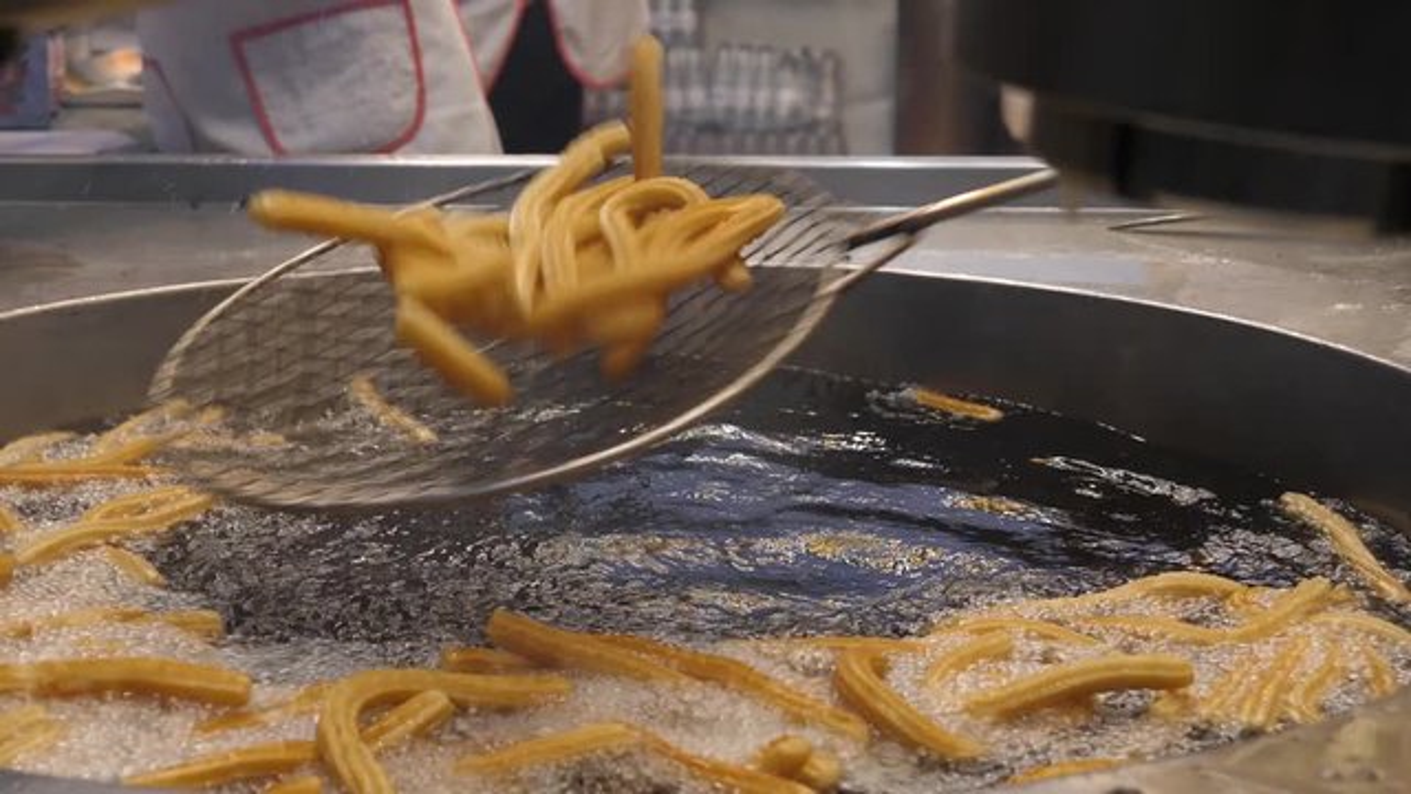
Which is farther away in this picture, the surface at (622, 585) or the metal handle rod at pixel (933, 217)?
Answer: the surface at (622, 585)
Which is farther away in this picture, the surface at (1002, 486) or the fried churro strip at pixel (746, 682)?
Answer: the surface at (1002, 486)
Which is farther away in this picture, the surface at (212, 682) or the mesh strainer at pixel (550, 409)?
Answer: the mesh strainer at pixel (550, 409)
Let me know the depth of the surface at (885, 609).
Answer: 114.2 cm
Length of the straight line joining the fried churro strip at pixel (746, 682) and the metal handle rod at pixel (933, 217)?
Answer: 20.6 cm
